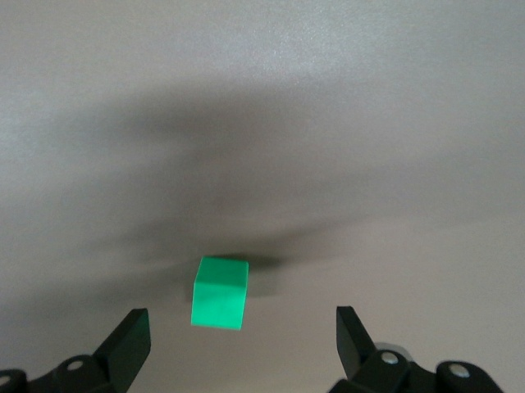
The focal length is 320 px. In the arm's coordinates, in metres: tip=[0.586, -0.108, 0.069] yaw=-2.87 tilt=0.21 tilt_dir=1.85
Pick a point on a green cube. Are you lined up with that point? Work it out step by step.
Green cube: at (221, 282)
Spot straight below the gripper: (249, 239)
Error right in the picture ≈ -0.019 m
Error up in the picture ≈ -0.021 m
Picture right, in the arm's axes = (cos(yaw), sin(yaw)) = (cos(-2.87), sin(-2.87)) = (-0.963, -0.268)
Picture up, in the arm's axes = (-sin(yaw), cos(yaw)) = (0.268, -0.963)
Move = error right * picture right + error up * picture up = -0.019 * (-0.963, -0.268) + (-0.021) * (0.268, -0.963) = (0.013, 0.025) m
Goal = tip + move = (0.586, -0.108) + (0.013, 0.025) = (0.599, -0.083) m
Distance to move = sqrt(0.013^2 + 0.025^2) = 0.028 m
Lined up (within 0.02 m)? 0.028 >= 0.02, so no
